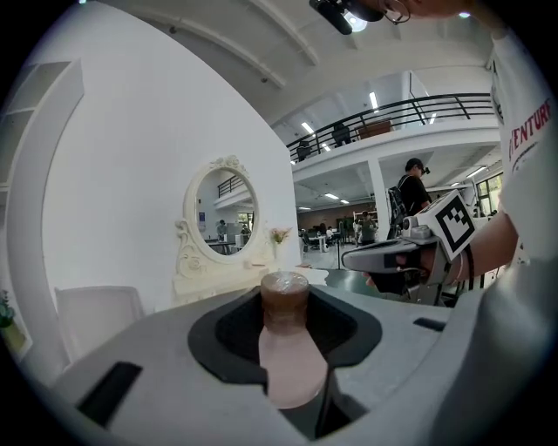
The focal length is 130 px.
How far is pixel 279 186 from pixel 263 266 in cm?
76.3

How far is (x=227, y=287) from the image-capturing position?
2.286ft

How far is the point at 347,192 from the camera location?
4.750m

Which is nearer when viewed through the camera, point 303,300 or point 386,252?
point 303,300

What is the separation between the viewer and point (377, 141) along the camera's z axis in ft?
7.046

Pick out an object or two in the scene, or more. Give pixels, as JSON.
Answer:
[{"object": "bottle", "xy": [288, 348]}]

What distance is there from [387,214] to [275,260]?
2.400 meters

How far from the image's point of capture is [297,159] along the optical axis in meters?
3.736

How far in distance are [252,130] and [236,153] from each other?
1.253 feet

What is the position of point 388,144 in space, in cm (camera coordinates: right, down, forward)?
(224.7, -161.0, 203.4)

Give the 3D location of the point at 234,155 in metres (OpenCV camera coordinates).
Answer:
(-0.316, -0.462, 0.835)

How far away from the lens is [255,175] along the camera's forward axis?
1.014 meters

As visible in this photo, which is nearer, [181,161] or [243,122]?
[181,161]

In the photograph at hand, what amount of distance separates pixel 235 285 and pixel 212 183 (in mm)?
661

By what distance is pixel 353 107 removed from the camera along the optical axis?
9.491ft

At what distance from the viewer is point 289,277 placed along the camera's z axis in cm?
9.4

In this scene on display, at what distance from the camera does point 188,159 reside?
642 mm
